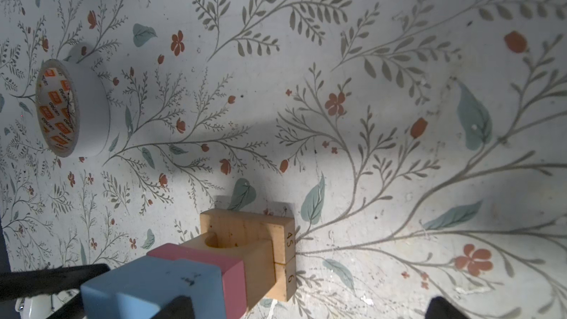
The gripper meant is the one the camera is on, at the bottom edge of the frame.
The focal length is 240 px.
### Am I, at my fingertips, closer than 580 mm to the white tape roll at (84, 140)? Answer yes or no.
Yes.

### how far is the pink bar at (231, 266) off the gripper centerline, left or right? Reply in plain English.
The TCP must translate sideways to align with the pink bar at (231, 266), by 39 mm left.

